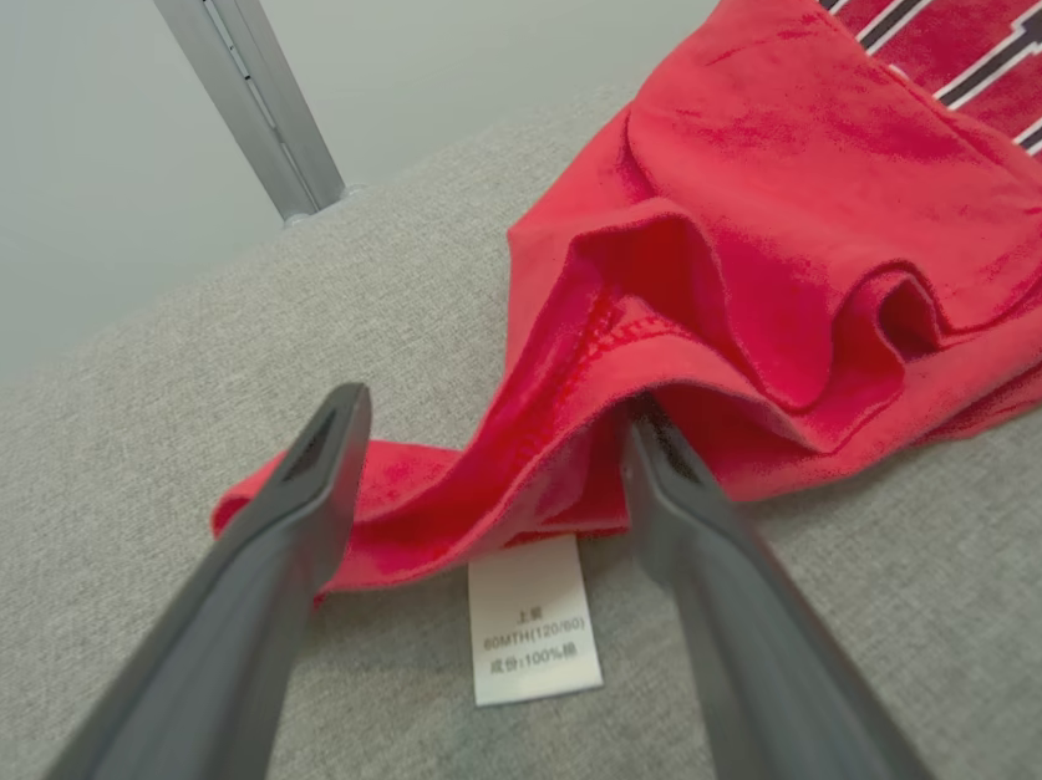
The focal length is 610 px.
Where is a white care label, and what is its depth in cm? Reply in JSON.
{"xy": [537, 661], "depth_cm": 12.6}
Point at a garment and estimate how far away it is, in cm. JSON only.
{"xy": [906, 213], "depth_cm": 16.9}
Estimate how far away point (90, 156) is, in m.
0.508
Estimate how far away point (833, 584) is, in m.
0.121
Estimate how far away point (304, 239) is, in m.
0.299
